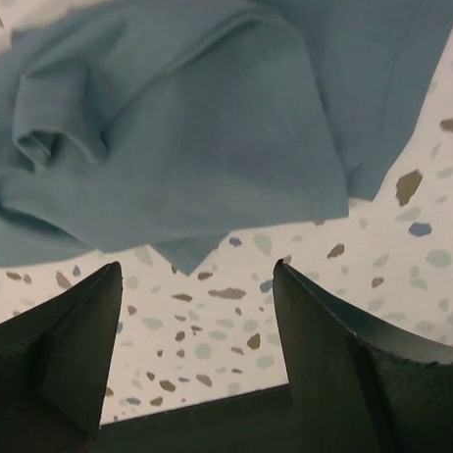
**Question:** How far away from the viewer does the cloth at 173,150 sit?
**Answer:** Roughly 257 millimeters.

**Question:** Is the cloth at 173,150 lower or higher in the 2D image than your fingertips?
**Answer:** In the 2D image, the cloth at 173,150 appears higher than the fingertips.

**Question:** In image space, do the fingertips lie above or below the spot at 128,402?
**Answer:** The fingertips appear above the spot at 128,402 in the image.

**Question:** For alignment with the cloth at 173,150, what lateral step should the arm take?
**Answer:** Roughly 17 millimeters to the left.

